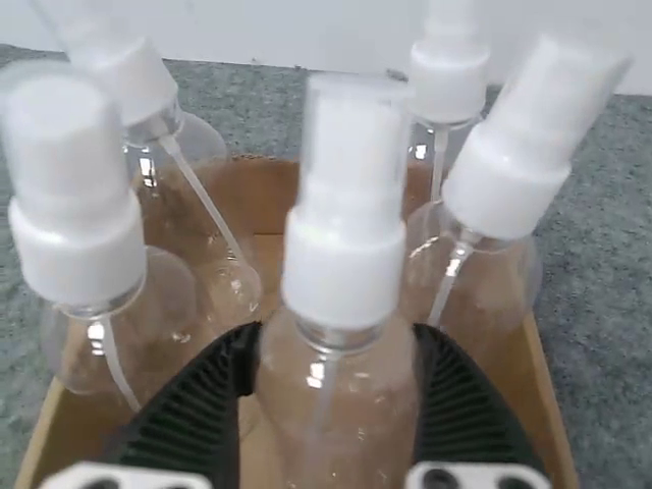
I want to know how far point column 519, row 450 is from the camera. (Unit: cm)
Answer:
8.6 cm
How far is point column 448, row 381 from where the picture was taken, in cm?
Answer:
10.7 cm
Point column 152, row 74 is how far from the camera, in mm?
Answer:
160 mm
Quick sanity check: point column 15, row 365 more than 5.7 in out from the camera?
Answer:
yes
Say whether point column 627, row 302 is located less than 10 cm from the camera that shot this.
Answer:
no
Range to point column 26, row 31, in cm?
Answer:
36.6 cm
